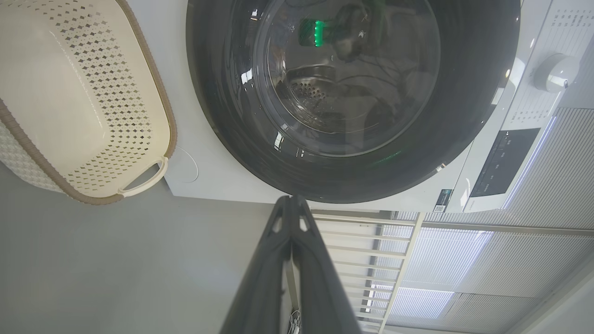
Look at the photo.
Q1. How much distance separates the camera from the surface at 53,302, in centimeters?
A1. ~34.2 centimeters

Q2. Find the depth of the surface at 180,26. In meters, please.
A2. ~0.344 meters

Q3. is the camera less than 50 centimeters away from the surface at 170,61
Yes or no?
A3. yes

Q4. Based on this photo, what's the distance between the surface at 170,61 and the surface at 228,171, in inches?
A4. ~9.3 inches

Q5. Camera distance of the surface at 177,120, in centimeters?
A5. ~43.6 centimeters

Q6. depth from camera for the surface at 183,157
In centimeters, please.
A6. ~48.9 centimeters

